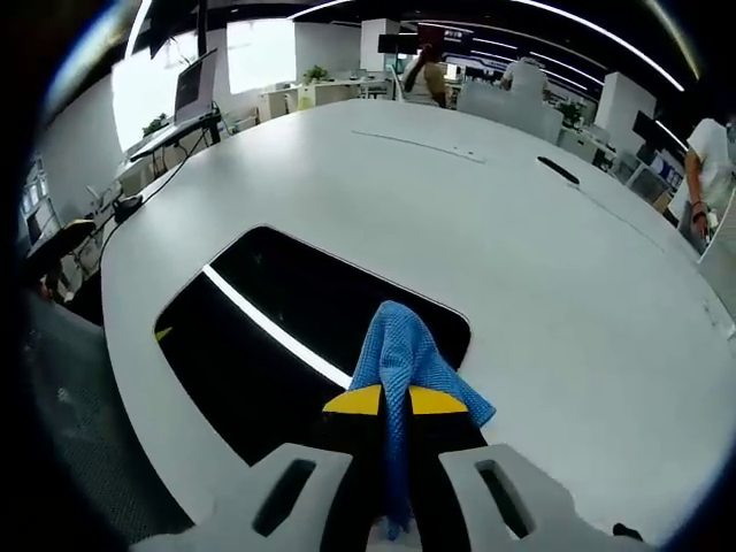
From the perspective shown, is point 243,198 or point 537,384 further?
point 243,198

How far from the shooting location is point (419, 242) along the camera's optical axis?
22.0 cm

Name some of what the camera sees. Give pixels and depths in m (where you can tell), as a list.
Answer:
- blue cloth [401,352]: 0.118 m
- mirror [276,345]

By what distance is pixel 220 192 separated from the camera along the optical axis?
0.302 meters

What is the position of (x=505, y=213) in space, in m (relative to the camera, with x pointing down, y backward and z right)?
(-0.081, -0.264, 0.153)

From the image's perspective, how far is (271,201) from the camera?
10.67 inches

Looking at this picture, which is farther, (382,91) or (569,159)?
(382,91)

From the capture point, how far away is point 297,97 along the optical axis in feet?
10.811

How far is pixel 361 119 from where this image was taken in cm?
59.3

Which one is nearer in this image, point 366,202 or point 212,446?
point 212,446

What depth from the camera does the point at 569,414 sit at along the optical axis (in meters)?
0.111

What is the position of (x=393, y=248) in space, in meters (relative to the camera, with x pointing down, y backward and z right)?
(-0.027, -0.213, 0.011)

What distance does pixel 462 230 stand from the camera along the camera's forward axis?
0.234 meters

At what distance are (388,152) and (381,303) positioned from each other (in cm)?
32.2

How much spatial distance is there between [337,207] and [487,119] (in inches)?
36.09

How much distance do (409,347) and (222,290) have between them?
0.161 meters

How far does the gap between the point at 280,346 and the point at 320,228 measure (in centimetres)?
12.9

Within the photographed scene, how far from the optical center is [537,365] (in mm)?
139
